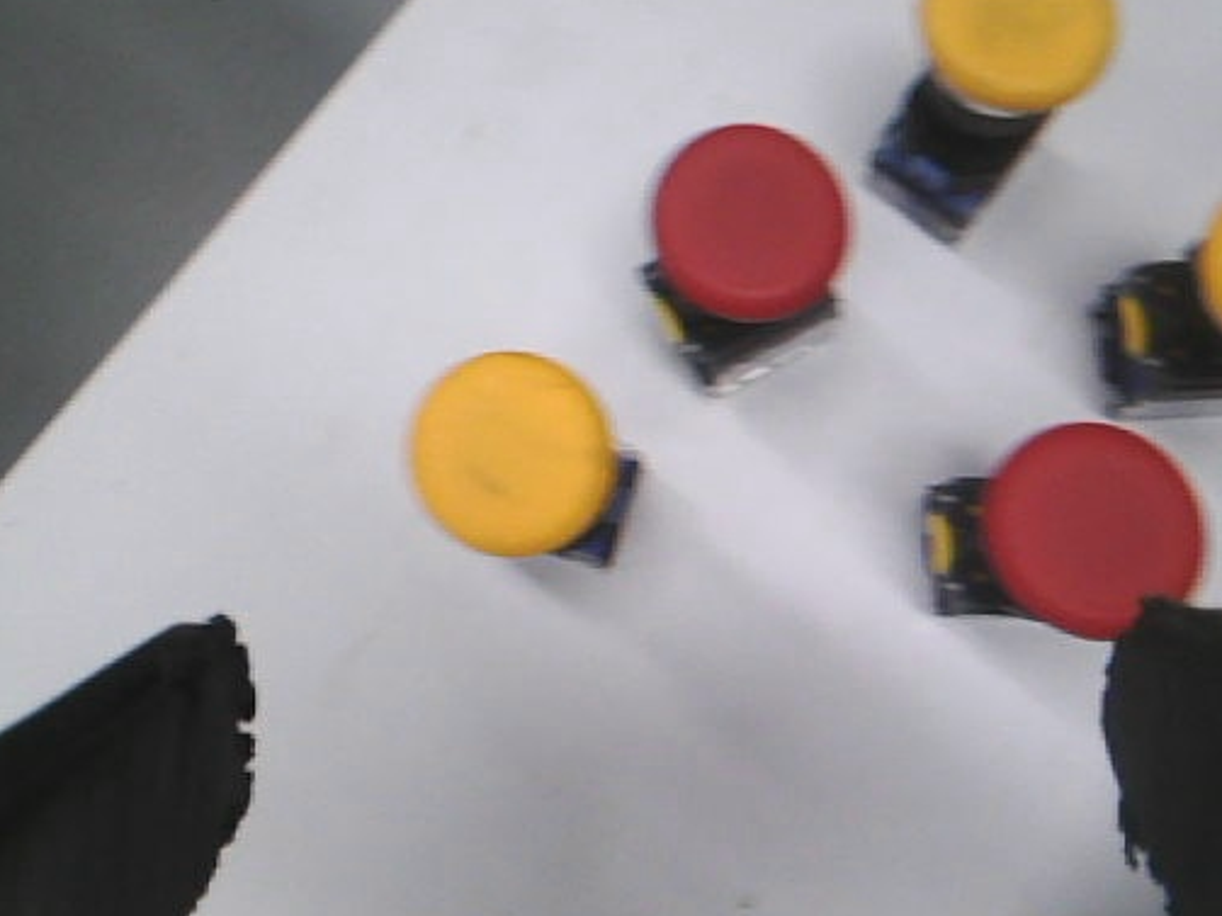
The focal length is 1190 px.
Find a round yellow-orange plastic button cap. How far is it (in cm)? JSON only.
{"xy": [1021, 1], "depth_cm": 22.9}
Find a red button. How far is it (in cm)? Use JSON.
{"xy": [751, 205], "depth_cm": 22.3}
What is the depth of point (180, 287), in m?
0.301
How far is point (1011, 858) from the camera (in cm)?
27.1
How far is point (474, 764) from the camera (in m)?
0.278
